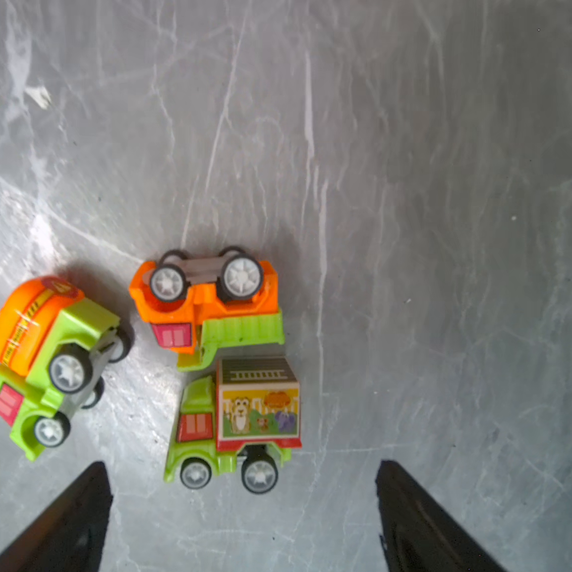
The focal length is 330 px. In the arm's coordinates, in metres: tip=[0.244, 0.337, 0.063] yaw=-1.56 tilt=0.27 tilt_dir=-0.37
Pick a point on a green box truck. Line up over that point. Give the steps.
Green box truck: at (231, 427)
Going straight down, the gripper lands at: (240, 432)
Gap right in the image ≈ -0.003 m
Gap up in the image ≈ 0.002 m
Image right, in the arm's axes = (cos(yaw), sin(yaw)) = (cos(-1.56), sin(-1.56)) = (0.011, -1.000)
Image up, in the arm's axes = (-sin(yaw), cos(yaw)) = (1.000, 0.011)
Move = gap right × image right + gap up × image up = -0.003 × (0.011, -1.000) + 0.002 × (1.000, 0.011) = (0.002, 0.003) m
Target = tip + move = (0.244, 0.337) + (0.002, 0.003) = (0.246, 0.340) m
Distance to move = √(0.002² + 0.003²) = 0.004 m
Lined up before moving (within 0.02 m)? 0.004 < 0.02, so yes
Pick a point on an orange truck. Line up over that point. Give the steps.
Orange truck: at (206, 303)
Going straight down, the gripper lands at: (240, 432)
Gap right in the image ≈ -0.011 m
Gap up in the image ≈ 0.043 m
Image right, in the arm's axes = (cos(yaw), sin(yaw)) = (cos(-1.56), sin(-1.56)) = (0.011, -1.000)
Image up, in the arm's axes = (-sin(yaw), cos(yaw)) = (1.000, 0.011)
Move = gap right × image right + gap up × image up = -0.011 × (0.011, -1.000) + 0.043 × (1.000, 0.011) = (0.043, 0.011) m
Target = tip + move = (0.244, 0.337) + (0.043, 0.011) = (0.287, 0.348) m
Distance to move = √(0.043² + 0.011²) = 0.044 m
Lined up before moving (within 0.02 m)? 0.044 ≥ 0.02, so no
